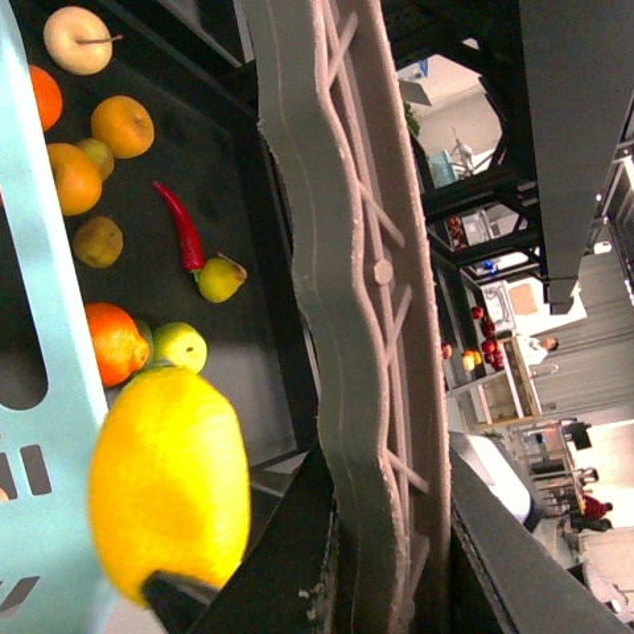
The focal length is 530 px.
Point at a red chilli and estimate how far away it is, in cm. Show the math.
Location: (181, 227)
Endpoints: (168, 188), (197, 268)
Apparent size = √((197 − 168)² + (268 − 188)²) = 85 px
Actual size ≈ 13.1 cm
Distance from the camera = focal length × actual size ÷ apparent size = 530 × 13.1 ÷ 85 = 81.7 cm
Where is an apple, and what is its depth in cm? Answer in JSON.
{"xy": [78, 37], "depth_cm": 64.7}
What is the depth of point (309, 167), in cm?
6.8
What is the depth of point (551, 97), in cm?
51.2
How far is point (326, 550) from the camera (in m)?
0.064
